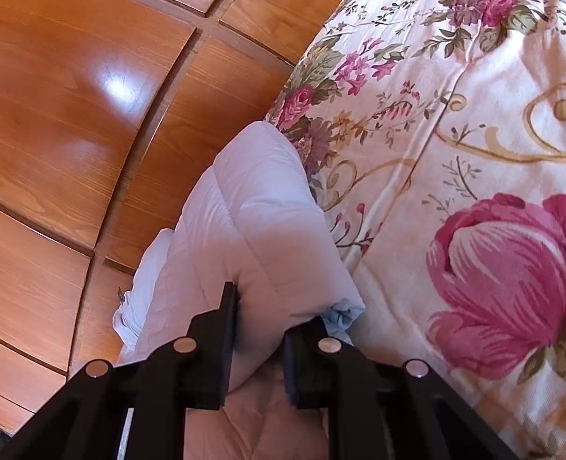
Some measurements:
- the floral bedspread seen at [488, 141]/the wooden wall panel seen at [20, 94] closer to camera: floral bedspread
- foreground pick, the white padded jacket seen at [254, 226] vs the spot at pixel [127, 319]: white padded jacket seen at [254, 226]
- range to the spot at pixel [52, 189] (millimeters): 321
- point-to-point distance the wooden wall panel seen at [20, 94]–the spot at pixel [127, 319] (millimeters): 364
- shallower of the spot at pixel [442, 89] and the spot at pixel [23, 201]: spot at pixel [442, 89]
